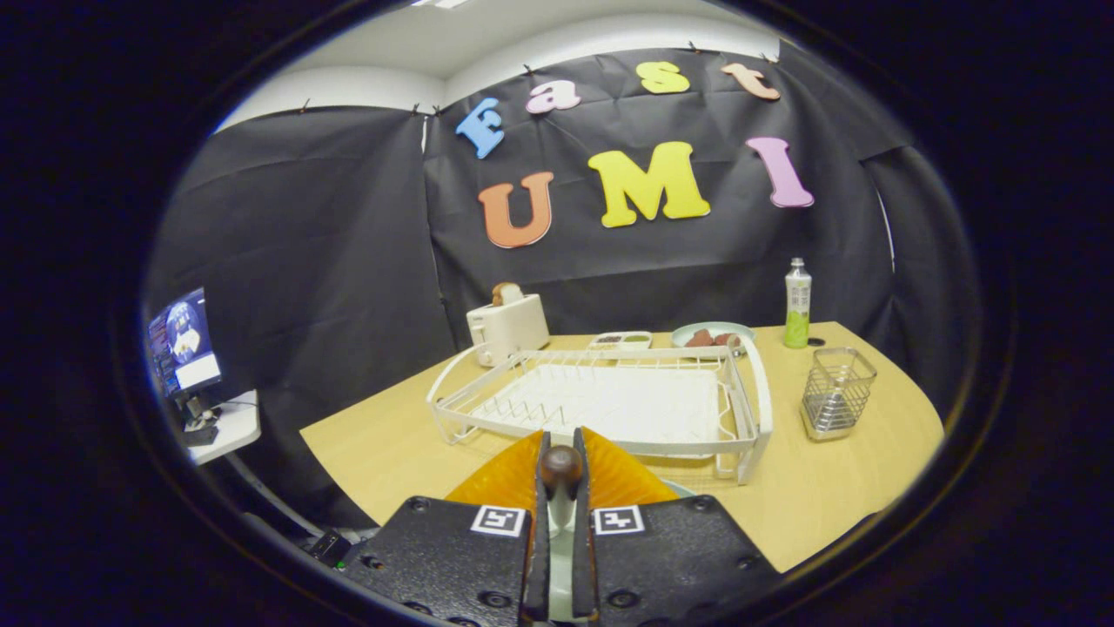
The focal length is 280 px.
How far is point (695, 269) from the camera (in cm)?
76.1
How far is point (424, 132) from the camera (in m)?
0.916
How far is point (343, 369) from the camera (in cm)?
70.3
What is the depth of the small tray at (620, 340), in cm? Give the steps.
Actual size ≈ 16.8 cm
Edges: (593, 340), (651, 340)
Size in pixels = 651 - 593 = 58 px
Distance from the camera = focal length * actual size / size in pixels = 280 * 16.8 / 58 = 81.1 cm
